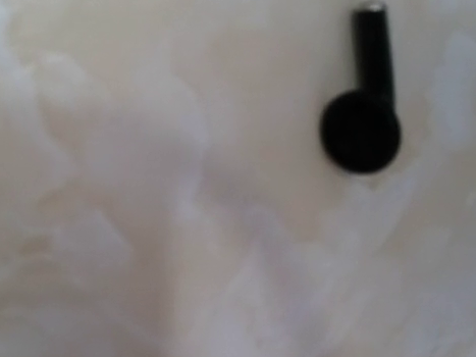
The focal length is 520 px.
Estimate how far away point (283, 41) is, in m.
0.090
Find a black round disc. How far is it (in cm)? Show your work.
Position in the image: (359, 130)
Endpoints: (360, 91), (360, 172)
Size in the image = 172 − 91 = 81 px
Real size ≈ 1.5 cm
Distance = focal length × real size / size in the image = 520 × 1.5 / 81 = 9.6 cm
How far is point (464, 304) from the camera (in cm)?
12.0
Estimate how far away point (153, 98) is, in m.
0.085
